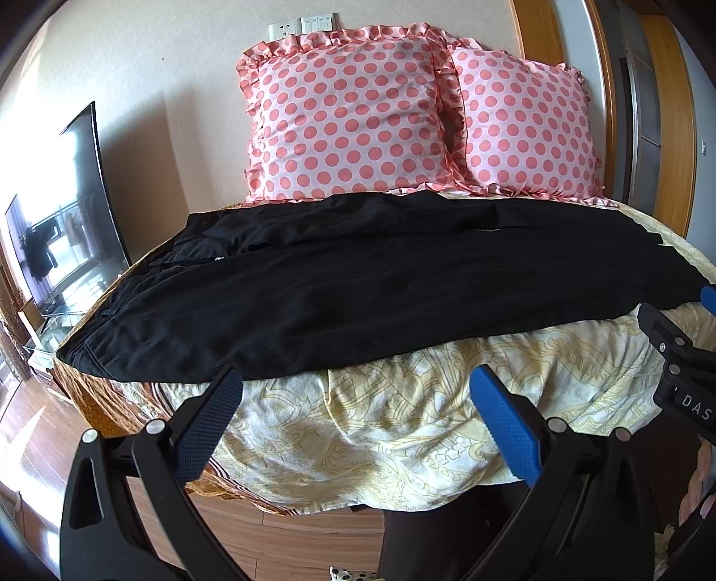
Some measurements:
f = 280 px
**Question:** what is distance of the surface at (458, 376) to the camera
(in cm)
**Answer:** 15.8 centimetres

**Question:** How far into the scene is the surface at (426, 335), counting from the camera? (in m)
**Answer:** 0.181 metres

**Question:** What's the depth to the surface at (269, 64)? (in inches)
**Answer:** 18.8 inches

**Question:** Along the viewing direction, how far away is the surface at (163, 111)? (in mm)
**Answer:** 543 millimetres

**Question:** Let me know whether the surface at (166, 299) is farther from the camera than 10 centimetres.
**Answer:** yes

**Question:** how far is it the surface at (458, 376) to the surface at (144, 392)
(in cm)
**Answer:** 25.3 centimetres

